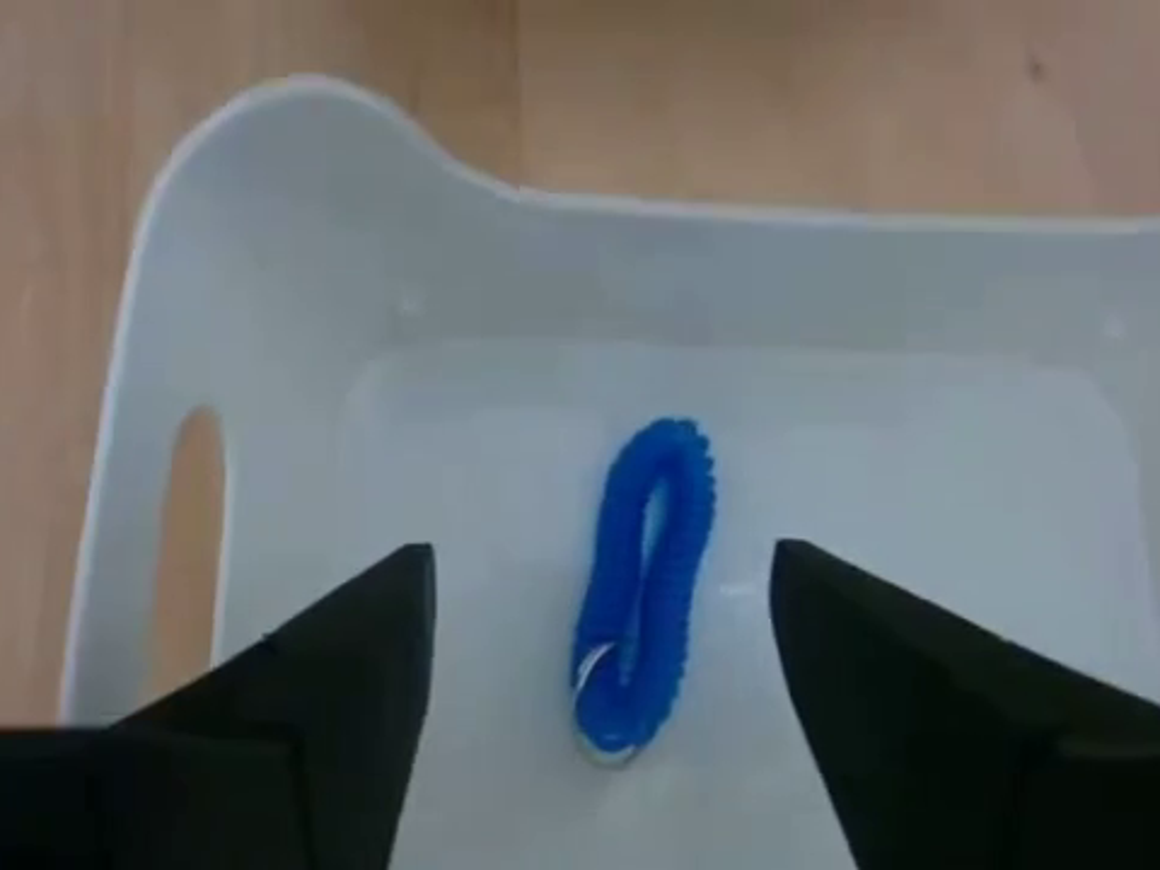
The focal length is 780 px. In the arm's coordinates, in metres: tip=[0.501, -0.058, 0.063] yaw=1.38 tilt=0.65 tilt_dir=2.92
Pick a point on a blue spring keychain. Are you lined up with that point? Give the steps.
Blue spring keychain: at (639, 581)
Where the gripper would land if lowered straight down: (565, 608)
Gap right in the image: about 0.015 m
Gap up in the image: about 0.005 m
Image right, in the arm's axes = (cos(yaw), sin(yaw)) = (cos(1.38), sin(1.38)) = (0.190, 0.982)
Image up, in the arm's axes = (-sin(yaw), cos(yaw)) = (-0.982, 0.190)
Move = gap right * image right + gap up * image up = 0.015 * (0.190, 0.982) + 0.005 * (-0.982, 0.190) = (-0.002, 0.016) m
Target = tip + move = (0.501, -0.058) + (-0.002, 0.016) = (0.499, -0.042) m
Length of the move = sqrt((-0.002)^2 + 0.016^2) = 0.016 m
Lined up (within 0.02 m)? 0.016 < 0.02, so yes
